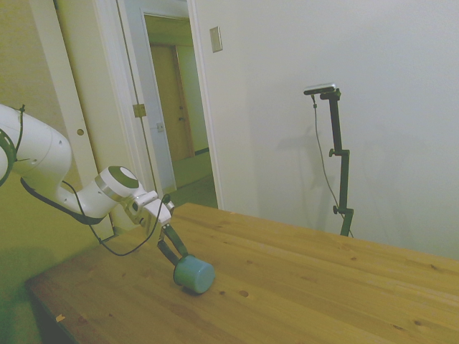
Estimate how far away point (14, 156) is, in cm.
49.0
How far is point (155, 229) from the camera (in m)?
0.786
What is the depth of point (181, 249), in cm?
75.2
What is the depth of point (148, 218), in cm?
79.3
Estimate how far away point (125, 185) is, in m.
0.753
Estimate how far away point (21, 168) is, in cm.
51.6
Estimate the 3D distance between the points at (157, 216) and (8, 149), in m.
0.373
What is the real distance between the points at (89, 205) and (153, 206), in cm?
16.3
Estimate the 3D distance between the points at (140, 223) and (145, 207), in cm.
8.6
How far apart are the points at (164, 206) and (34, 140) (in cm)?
34.1
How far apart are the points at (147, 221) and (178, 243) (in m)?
0.123
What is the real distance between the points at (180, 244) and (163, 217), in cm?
8.8
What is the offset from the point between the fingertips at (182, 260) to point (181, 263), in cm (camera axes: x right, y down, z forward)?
-1.0, 1.9, 3.4
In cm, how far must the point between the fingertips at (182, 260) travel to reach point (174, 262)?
4.3
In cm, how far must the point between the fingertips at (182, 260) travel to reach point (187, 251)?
4.9
